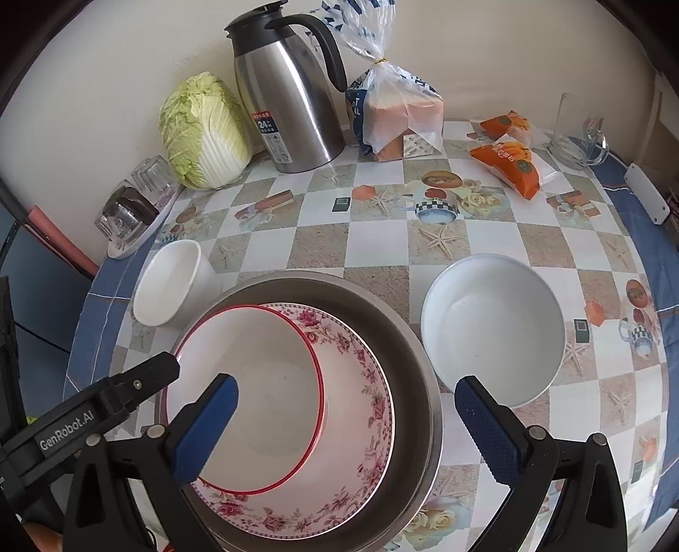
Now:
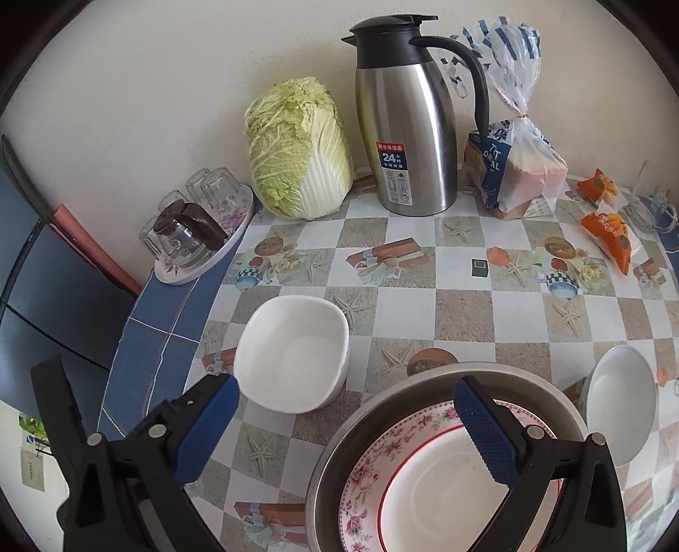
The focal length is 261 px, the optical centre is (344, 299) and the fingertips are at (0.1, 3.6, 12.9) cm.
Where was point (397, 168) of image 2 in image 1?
[271, 132]
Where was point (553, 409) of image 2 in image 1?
[369, 313]
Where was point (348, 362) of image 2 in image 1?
[204, 287]
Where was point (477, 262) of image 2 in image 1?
[340, 200]
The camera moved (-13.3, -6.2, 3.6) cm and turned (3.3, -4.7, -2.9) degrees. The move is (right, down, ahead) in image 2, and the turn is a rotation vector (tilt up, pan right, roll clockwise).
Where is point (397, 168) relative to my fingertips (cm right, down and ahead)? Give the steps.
In image 1: (271, 132)
Lens distortion: too large to triangulate
Depth: about 29.1 cm
Right of the camera: about 6.7 cm
Down from the camera: about -16.3 cm
Offset = (right, down, depth) - fingertips = (6.7, -16.3, 29.1) - (0.1, 3.6, 12.9) = (6.6, -19.9, 16.2) cm
Between the fingers? no
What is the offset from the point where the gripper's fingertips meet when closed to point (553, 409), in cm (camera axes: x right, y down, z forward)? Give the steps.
In image 1: (369, 313)
Lens distortion: too large to triangulate
Depth: about 14.3 cm
Right of the camera: about 16.5 cm
Down from the camera: about 8.7 cm
Offset = (right, down, depth) - fingertips = (16.5, 8.7, 14.3) - (0.1, 3.6, 12.9) = (16.4, 5.1, 1.4) cm
Between the fingers? no
